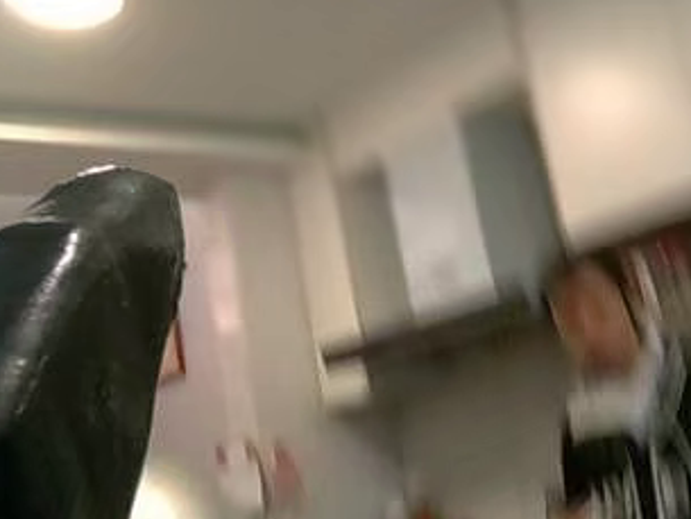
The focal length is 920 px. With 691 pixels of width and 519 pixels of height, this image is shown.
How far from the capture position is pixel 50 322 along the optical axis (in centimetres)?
6.7

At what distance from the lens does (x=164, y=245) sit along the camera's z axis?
90mm

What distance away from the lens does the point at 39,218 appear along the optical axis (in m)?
0.080

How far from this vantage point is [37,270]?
72mm

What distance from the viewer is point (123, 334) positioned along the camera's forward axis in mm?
79
